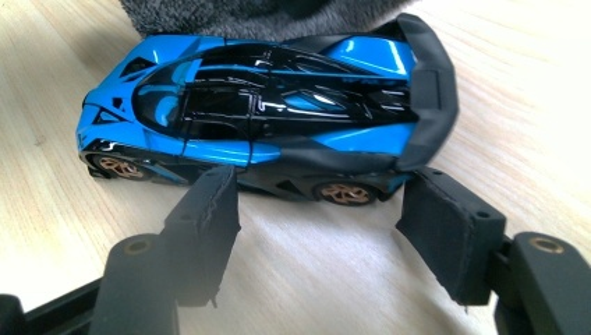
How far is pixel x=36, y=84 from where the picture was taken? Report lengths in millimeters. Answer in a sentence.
From where the picture was taken, pixel x=36, y=84 is about 168 mm away.
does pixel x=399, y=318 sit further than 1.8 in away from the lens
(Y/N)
Y
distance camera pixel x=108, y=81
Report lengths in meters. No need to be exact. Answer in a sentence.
Pixel x=108, y=81 appears at a camera distance of 0.11 m.
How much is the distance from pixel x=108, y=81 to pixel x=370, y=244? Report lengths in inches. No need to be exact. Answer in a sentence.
Measured point to point, pixel x=108, y=81 and pixel x=370, y=244 are 4 in apart.
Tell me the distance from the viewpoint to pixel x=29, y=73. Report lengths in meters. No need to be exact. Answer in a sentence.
Along the camera's viewing axis, pixel x=29, y=73 is 0.17 m out.
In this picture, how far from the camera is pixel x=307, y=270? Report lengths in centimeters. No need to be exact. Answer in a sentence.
The camera sees pixel x=307, y=270 at a depth of 11 cm.
